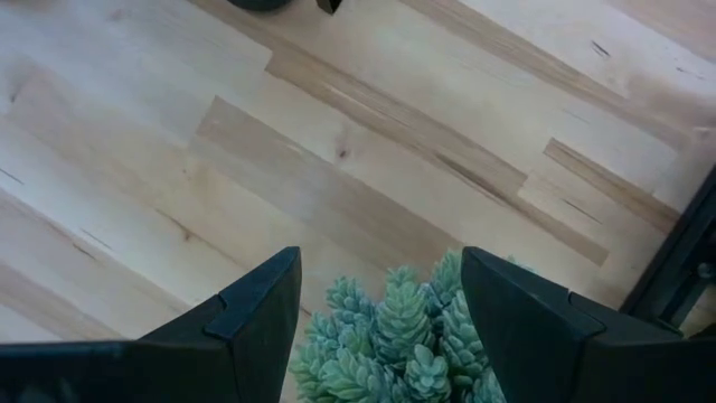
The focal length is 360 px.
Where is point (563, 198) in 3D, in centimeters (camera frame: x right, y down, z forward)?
(13.3, -0.1, 23.3)

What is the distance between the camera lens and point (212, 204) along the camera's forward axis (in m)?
0.246

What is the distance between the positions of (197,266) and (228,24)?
0.541 feet

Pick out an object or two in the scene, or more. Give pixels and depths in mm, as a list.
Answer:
- green succulent plant (393, 337): 137 mm

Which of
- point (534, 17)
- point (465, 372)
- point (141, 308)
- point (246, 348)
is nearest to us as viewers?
point (246, 348)

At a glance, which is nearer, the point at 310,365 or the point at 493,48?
the point at 310,365

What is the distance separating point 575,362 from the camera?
0.061 meters

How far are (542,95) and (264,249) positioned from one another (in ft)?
0.679

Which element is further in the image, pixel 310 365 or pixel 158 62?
pixel 158 62

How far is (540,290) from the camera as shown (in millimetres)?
77

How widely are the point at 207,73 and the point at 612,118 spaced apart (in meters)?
0.265

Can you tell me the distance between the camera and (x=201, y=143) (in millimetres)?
245

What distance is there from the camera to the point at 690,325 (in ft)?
0.755

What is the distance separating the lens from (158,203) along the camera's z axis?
248 mm

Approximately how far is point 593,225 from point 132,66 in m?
0.324

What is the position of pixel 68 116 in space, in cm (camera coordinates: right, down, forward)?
(-20.0, -5.8, 24.9)

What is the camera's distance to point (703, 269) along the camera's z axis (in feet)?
0.679

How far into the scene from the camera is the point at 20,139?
0.826ft
